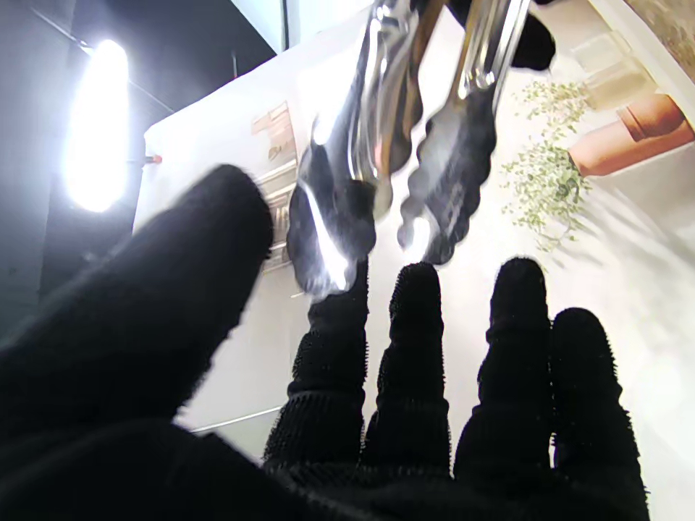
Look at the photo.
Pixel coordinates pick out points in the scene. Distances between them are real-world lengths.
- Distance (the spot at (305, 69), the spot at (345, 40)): 4.9 inches
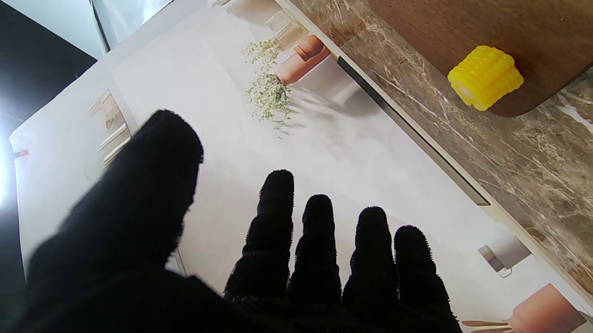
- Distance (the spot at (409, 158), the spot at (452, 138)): 7.0 inches
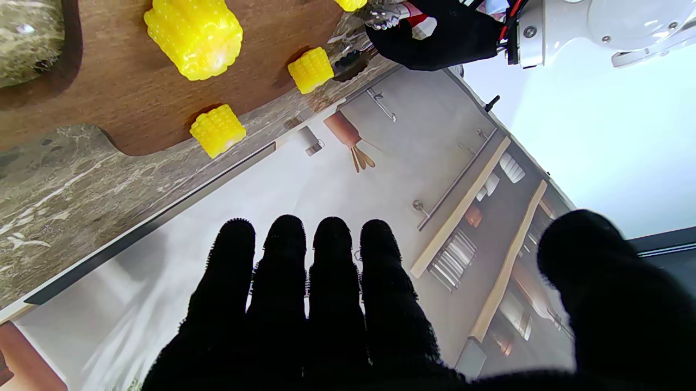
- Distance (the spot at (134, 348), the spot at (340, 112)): 26.8 inches
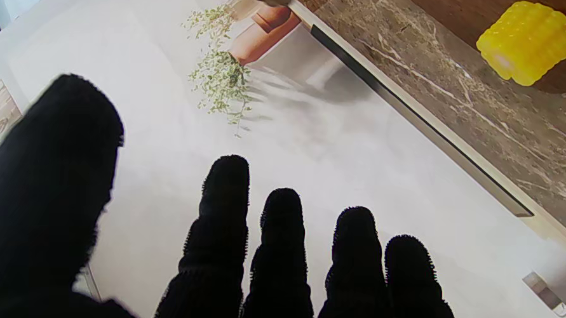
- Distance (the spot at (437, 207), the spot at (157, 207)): 19.9 inches
